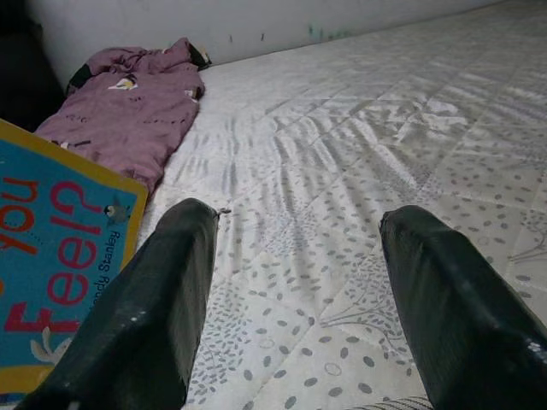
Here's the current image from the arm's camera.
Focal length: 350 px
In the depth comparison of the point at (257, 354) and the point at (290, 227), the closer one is the point at (257, 354).
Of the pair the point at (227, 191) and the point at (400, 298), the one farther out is the point at (227, 191).
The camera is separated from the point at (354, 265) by 11.9 inches.
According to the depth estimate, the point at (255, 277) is 12.4 inches from the camera.
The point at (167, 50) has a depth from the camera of 49.3 inches.
